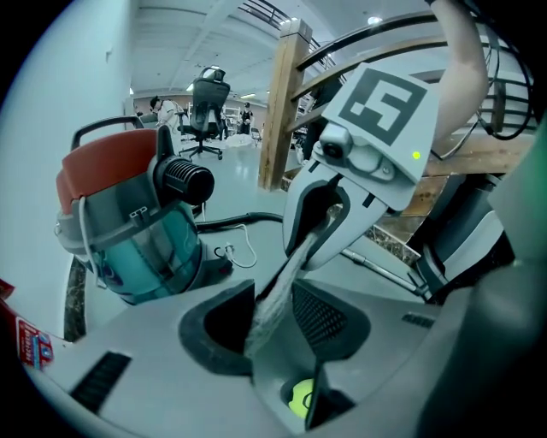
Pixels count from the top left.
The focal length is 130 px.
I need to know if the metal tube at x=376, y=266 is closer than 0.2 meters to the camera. no
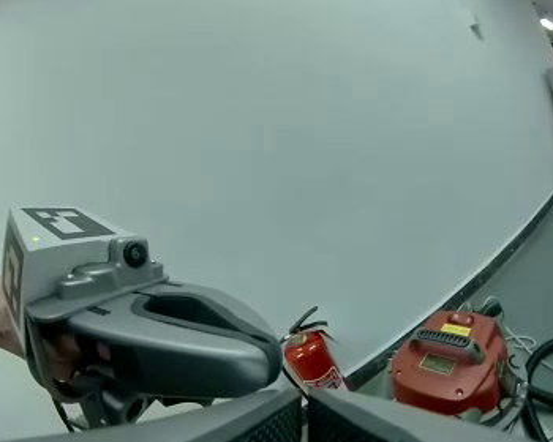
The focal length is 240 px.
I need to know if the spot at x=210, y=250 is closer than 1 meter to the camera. yes
